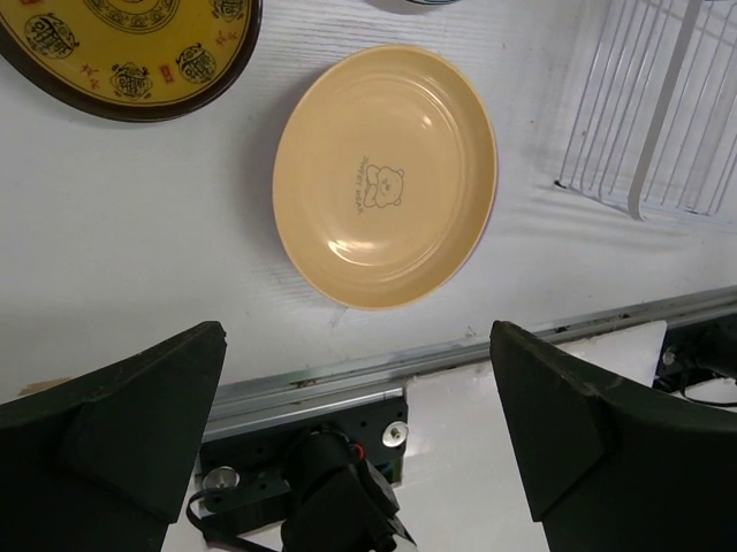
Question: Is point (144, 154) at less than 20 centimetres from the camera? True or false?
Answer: False.

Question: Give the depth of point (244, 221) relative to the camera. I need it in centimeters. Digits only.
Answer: 33.7

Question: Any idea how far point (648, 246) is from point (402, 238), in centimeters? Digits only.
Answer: 35.3

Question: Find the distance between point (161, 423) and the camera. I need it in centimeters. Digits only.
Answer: 10.8

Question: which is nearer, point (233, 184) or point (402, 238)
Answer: point (233, 184)

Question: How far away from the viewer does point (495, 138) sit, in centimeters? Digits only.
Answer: 37.4

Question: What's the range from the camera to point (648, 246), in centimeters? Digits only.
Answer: 55.0

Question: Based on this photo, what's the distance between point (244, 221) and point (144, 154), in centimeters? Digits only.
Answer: 7.9

